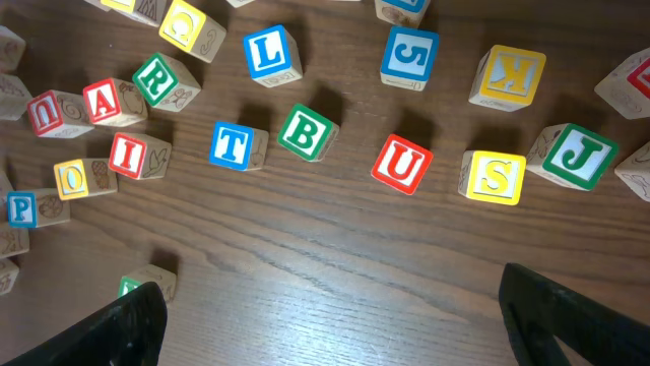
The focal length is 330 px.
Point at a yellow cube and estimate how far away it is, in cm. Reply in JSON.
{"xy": [493, 171], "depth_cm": 19.7}
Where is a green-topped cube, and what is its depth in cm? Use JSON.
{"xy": [308, 133], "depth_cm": 21.9}
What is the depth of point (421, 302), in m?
0.241
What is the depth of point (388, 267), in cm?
24.5
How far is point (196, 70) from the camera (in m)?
0.266
